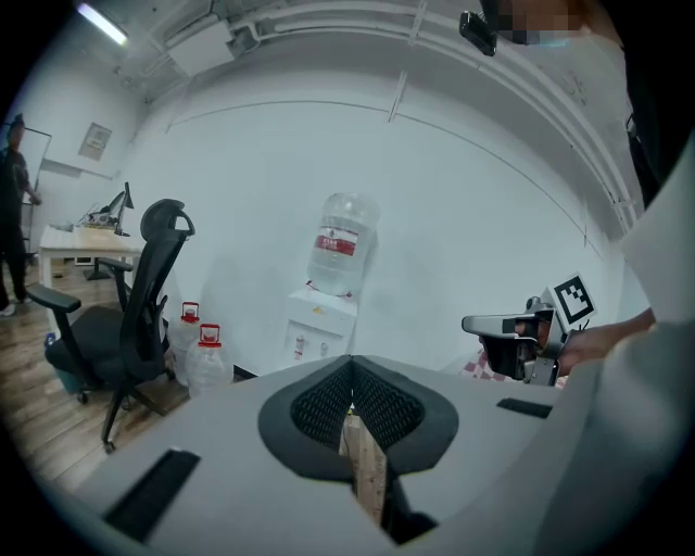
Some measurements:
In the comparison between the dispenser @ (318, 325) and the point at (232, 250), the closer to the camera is the dispenser @ (318, 325).
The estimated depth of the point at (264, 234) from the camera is 89.6 cm.
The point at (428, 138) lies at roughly 82.6 cm from the camera.
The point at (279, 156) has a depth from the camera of 86.9 cm.
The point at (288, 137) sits 85.9 cm from the camera.
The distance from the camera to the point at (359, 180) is 86.2 cm.
